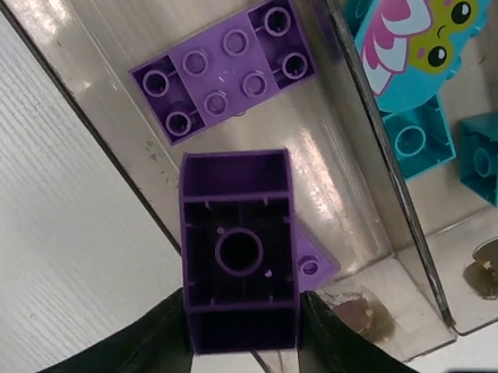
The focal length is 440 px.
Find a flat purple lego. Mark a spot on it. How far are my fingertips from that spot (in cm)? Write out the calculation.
Where the fingertips would meet: pixel (243, 298), depth ≈ 14.9 cm
Flat purple lego: pixel (233, 77), depth ≈ 16.1 cm
Forward = object depth - fingertip depth = 16.1 - 14.9 = 1.2 cm
Right of the fingertips ≈ -0.4 cm
Down from the fingertips ≈ -7.9 cm
Distance = √(forward² + right² + down²) = √(1.2² + (-0.4)² + (-7.9)²) = 8.0 cm
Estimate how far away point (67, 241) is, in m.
0.211
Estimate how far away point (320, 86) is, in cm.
18.6
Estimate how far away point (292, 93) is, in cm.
18.9
